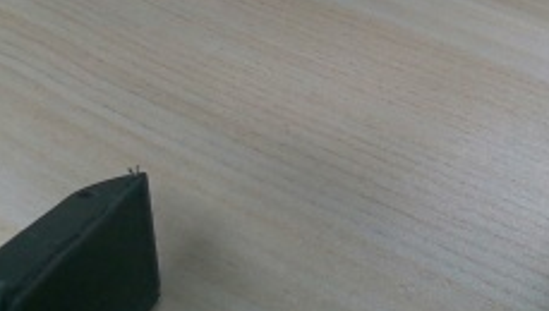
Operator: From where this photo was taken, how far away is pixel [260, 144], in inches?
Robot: 4.5 in.
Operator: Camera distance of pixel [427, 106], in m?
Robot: 0.114 m.
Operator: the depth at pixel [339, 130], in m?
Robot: 0.113 m.
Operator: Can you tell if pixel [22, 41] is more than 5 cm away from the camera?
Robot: Yes.
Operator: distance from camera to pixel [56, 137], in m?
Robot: 0.121 m.
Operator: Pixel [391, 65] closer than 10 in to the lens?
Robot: Yes.
